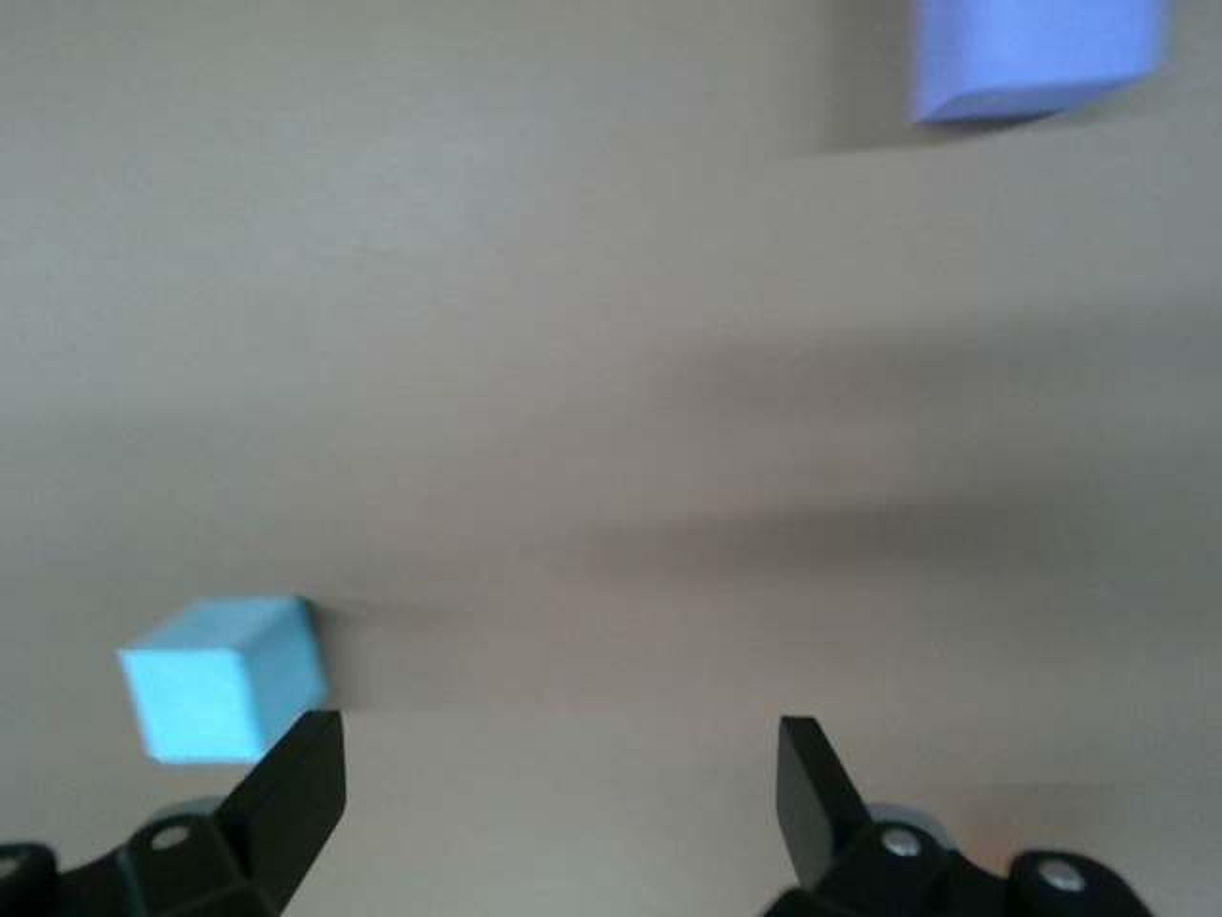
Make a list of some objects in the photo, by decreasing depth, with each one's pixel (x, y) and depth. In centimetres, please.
light blue cube: [220, 681]; 34.3 cm
light blue cube: [974, 60]; 24.6 cm

